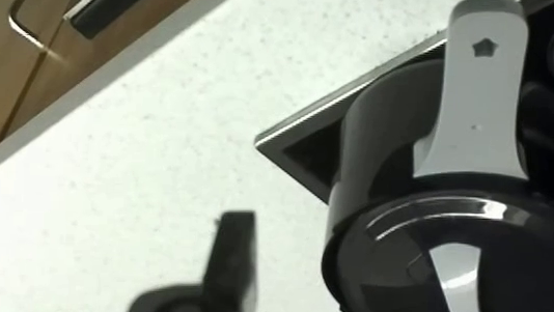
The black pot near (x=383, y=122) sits 11.8 inches from the camera.
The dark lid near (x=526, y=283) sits 11.0 inches from the camera.
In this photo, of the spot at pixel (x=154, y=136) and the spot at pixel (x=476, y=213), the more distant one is the spot at pixel (x=154, y=136).
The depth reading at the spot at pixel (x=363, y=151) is 11.7 inches.
